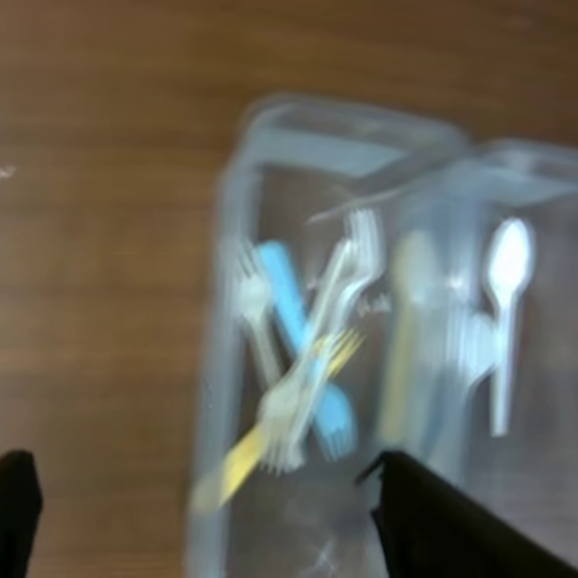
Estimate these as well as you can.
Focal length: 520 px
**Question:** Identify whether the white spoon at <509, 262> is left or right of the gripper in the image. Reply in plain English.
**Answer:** Measured against the claw, the white spoon at <509, 262> lies right.

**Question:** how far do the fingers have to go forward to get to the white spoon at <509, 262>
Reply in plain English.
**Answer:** The remaining forward travel before the fingers are even with the white spoon at <509, 262> is 11.8 in.

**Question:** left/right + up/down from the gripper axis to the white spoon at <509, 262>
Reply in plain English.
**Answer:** To center the white spoon at <509, 262> on the tool axis, the gripper moves 9.1 in right and 3.3 in down.

